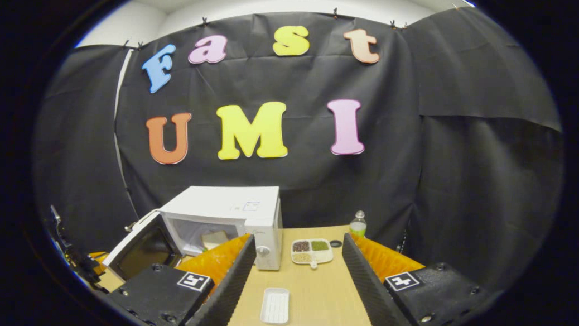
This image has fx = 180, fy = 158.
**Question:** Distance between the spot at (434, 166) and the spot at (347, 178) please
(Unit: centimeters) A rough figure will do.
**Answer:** 46 cm.

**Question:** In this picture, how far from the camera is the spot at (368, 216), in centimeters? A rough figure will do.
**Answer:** 89 cm.

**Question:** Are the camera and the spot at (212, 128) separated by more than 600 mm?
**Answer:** Yes.

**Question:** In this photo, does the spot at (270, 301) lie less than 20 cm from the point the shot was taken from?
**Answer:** No.

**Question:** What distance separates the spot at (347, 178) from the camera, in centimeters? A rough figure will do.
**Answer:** 86 cm.

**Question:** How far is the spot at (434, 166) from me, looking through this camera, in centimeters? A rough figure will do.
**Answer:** 65 cm.

